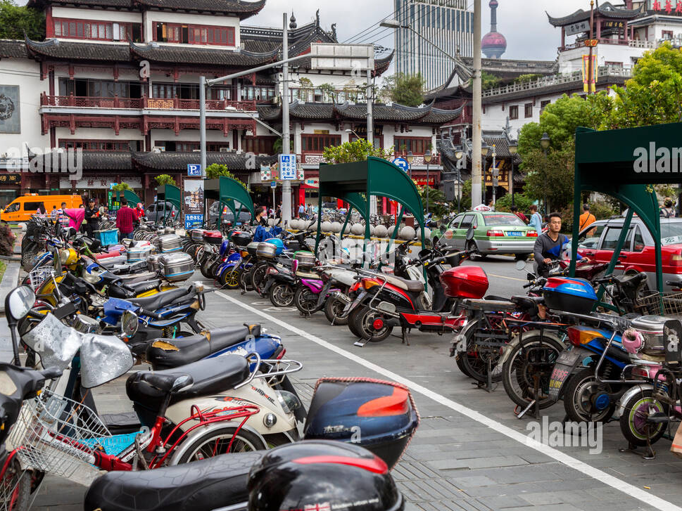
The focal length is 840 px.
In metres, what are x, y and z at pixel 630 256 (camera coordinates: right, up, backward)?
(4.96, -0.02, -14.35)

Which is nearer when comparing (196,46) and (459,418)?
(459,418)

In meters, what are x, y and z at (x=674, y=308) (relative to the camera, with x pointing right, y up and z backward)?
(3.42, -0.55, -8.59)

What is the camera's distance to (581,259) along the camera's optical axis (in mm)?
12425

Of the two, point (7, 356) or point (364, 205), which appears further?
point (364, 205)

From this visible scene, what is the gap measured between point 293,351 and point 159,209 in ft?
125

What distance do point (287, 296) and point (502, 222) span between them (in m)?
11.8

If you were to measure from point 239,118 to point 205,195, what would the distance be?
32.1 meters

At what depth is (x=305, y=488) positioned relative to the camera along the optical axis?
7.73ft

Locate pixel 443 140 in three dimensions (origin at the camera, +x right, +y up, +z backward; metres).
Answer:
(7.92, 8.94, -65.66)

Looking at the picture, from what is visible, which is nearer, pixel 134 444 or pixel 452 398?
pixel 134 444

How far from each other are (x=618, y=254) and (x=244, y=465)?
748 centimetres

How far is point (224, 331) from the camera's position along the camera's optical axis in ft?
20.3

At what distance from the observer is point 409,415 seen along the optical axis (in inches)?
155

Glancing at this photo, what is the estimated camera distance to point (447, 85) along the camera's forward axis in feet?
241

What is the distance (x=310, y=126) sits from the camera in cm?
6057

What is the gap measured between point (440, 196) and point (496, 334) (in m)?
42.9

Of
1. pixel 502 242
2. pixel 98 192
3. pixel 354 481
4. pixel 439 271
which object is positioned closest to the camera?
pixel 354 481

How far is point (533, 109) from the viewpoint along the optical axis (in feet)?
208

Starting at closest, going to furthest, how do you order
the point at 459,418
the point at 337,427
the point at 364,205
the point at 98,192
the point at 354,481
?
the point at 354,481 → the point at 337,427 → the point at 459,418 → the point at 364,205 → the point at 98,192

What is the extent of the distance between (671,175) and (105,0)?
175 ft

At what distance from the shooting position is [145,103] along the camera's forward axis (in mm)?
54624

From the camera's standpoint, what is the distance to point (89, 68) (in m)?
54.5
